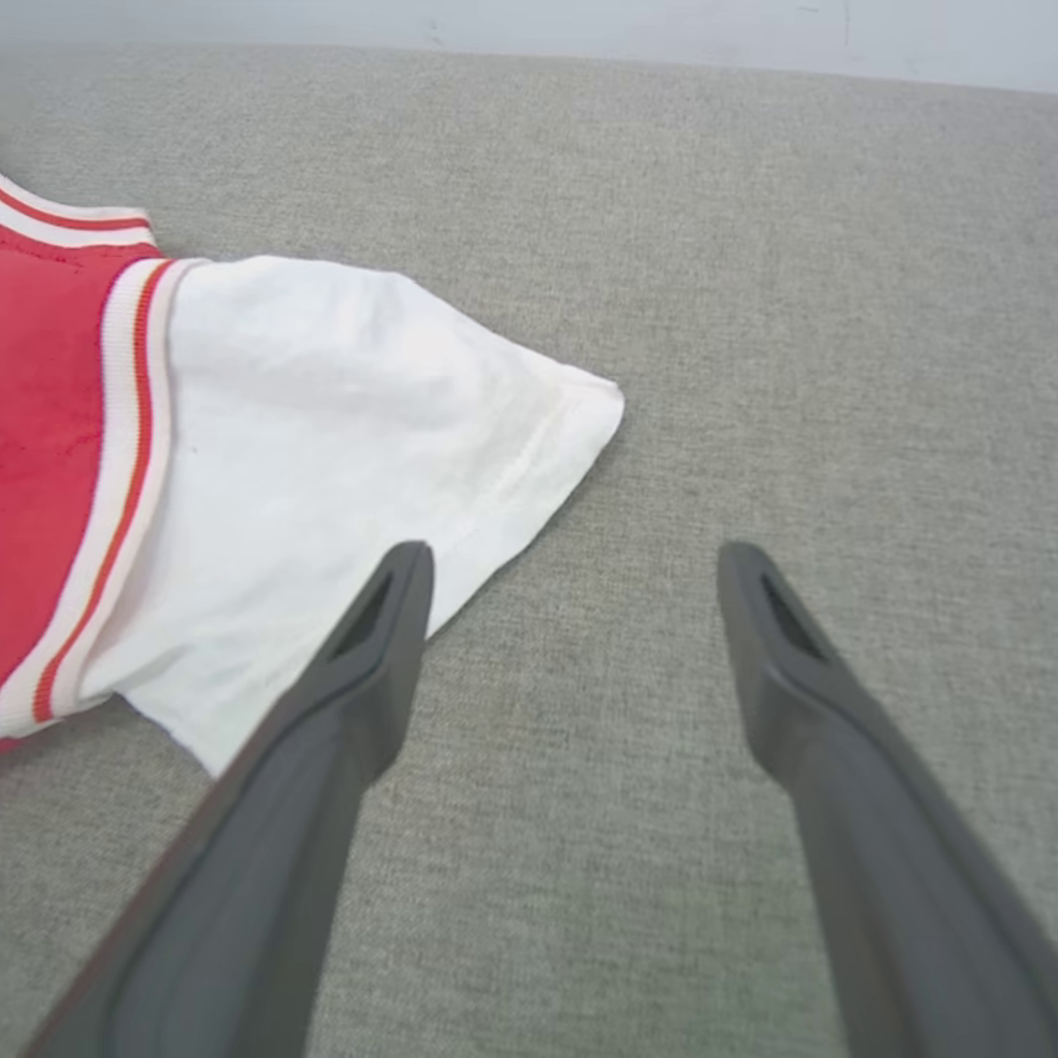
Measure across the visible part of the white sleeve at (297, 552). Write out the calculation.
Real span ≈ 13.2 cm
Edge pixels: (195, 753), (430, 294)
Span in pixels = sqrt((430 - 195)^2 + (753 - 294)^2) = 516 px
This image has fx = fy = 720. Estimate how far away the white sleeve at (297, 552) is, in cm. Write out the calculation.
Distance from the camera = focal length * real span / span in pixels = 720 * 13.2 / 516 = 18.4 cm
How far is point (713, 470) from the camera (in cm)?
19.7
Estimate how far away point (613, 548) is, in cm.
18.4
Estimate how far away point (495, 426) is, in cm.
19.3
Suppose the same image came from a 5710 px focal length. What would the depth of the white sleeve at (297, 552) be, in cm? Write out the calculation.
Distance from the camera = focal length * real span / span in pixels = 5710 * 13.2 / 516 = 146.1 cm
